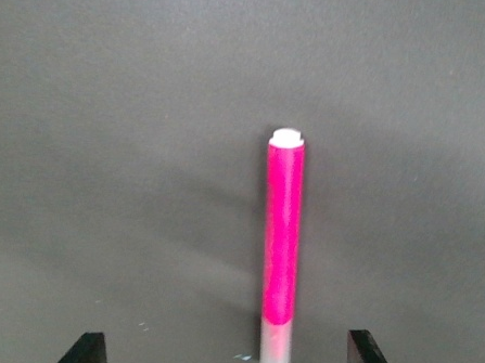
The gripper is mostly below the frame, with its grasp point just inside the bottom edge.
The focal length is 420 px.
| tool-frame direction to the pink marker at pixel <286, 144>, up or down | up |
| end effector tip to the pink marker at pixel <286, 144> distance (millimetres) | 92 |
